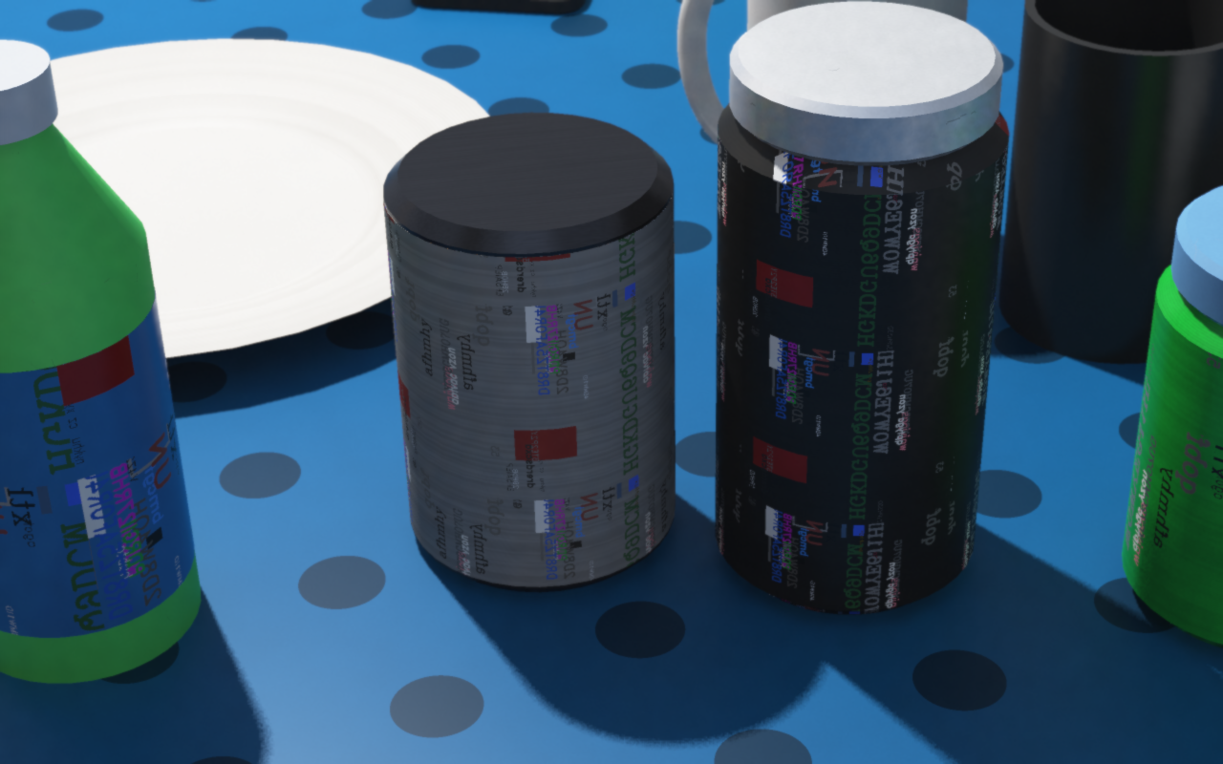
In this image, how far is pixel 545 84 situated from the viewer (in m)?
0.858

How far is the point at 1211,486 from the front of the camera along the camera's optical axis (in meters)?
0.534

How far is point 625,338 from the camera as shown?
55.0cm

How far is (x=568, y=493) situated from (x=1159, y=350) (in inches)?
6.01

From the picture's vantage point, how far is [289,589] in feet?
1.937

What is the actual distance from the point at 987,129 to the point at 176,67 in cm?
42.4

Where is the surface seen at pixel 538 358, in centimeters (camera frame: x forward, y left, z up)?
(54.3, 1.8, 0.6)

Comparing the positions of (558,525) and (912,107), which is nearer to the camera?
(912,107)

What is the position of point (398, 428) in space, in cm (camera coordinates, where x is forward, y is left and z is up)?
(65.5, 6.4, -1.4)

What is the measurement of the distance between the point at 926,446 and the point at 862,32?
0.338 ft

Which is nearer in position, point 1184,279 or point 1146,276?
point 1184,279

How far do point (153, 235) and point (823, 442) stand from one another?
0.997ft

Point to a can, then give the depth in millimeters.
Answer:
(535, 347), 541 millimeters

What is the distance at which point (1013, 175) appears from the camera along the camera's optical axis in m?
0.678

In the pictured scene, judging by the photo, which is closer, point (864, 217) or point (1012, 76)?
point (864, 217)

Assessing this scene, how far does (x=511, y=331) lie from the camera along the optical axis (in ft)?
1.767

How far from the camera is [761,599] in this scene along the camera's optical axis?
0.583 metres

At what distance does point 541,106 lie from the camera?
2.761 ft
